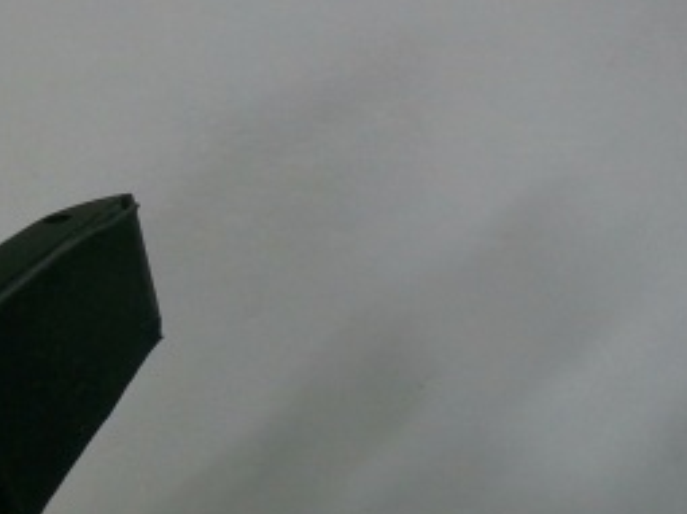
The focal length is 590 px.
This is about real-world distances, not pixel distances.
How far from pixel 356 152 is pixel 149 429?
93 millimetres

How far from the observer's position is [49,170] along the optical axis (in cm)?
17.8

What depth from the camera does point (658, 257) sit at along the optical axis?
0.505 feet

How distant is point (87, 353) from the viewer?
74mm

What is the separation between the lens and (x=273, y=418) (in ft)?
0.478

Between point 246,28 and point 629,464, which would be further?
point 246,28

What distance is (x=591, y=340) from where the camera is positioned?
14.7 centimetres

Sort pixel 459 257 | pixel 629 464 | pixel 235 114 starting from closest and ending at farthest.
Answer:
pixel 629 464
pixel 459 257
pixel 235 114

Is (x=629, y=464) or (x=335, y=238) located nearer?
(x=629, y=464)

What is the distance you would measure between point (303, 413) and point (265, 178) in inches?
2.67

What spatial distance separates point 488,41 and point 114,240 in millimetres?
148

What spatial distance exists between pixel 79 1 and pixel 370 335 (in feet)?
0.491

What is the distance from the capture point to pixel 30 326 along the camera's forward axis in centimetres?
6.5

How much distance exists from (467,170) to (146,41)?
0.111m

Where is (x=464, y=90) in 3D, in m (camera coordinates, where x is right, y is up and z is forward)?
(0.038, 0.052, 0.179)

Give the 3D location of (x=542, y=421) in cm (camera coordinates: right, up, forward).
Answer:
(5.0, -4.1, 14.0)

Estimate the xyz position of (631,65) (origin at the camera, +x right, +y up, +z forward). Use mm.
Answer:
(92, 61, 179)

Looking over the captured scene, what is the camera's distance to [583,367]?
14.4 centimetres

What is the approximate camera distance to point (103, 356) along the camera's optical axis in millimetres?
78

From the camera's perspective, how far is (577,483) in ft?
0.439

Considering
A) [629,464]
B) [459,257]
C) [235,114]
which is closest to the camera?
[629,464]

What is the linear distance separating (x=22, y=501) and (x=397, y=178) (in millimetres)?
126

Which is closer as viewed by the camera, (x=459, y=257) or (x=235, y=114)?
(x=459, y=257)
